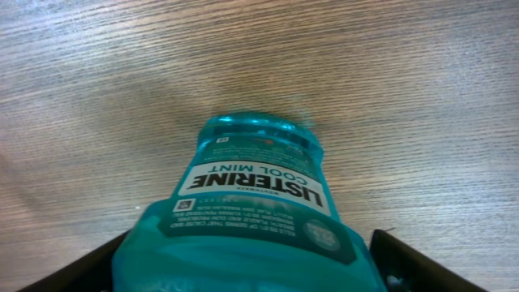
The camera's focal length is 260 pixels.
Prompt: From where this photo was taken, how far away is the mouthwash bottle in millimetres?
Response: Close to 72 mm.

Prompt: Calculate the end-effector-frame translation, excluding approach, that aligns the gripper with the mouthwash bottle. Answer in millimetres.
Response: 3 mm to the left and 19 mm up, roughly.

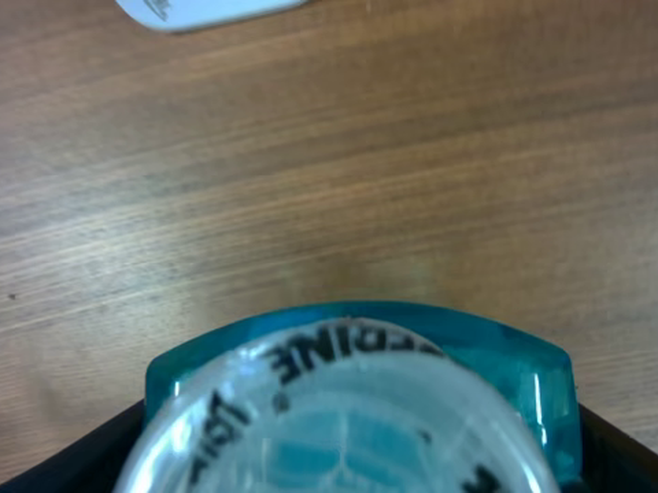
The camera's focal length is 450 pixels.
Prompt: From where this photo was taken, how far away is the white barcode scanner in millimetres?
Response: Close to 204 mm.

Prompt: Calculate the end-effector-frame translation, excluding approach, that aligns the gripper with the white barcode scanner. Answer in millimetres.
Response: 91 mm to the left and 81 mm up, roughly.

